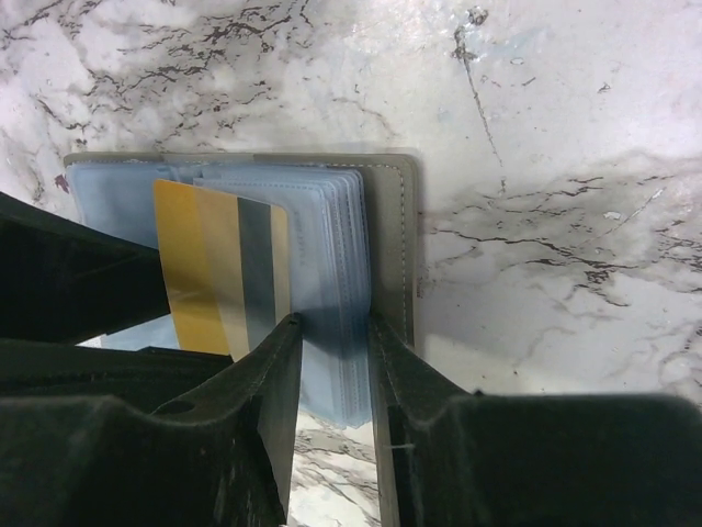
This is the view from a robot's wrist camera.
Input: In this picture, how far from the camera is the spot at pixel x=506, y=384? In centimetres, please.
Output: Somewhere near 15 centimetres.
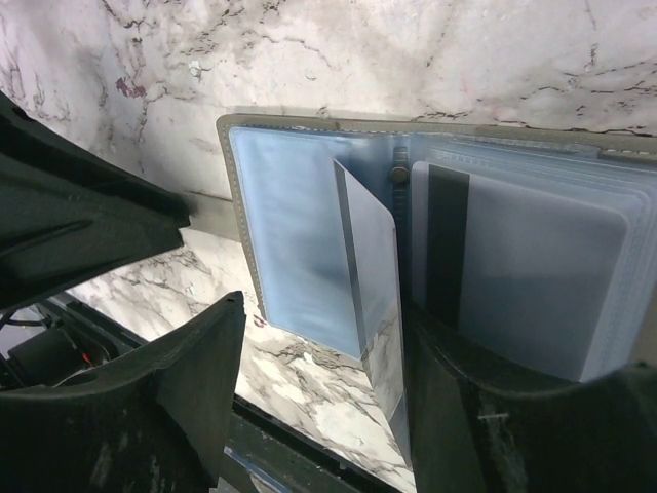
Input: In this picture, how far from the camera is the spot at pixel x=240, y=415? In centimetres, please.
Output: Somewhere near 31 centimetres.
